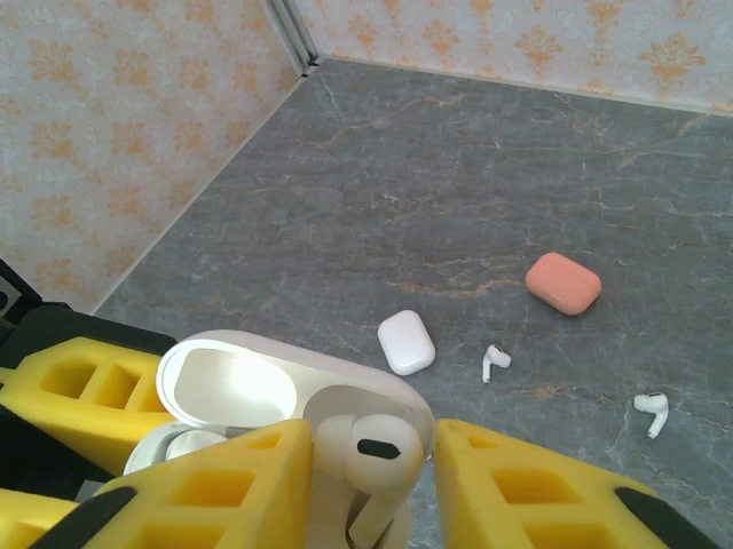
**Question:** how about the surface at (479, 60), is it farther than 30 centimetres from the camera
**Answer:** yes

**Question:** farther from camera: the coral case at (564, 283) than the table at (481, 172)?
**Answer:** no

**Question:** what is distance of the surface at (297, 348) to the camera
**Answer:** roughly 9.6 centimetres

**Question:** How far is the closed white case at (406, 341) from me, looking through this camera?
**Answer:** roughly 41.3 centimetres

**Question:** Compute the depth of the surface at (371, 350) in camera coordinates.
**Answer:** roughly 44.1 centimetres

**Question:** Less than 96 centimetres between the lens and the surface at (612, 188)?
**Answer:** yes

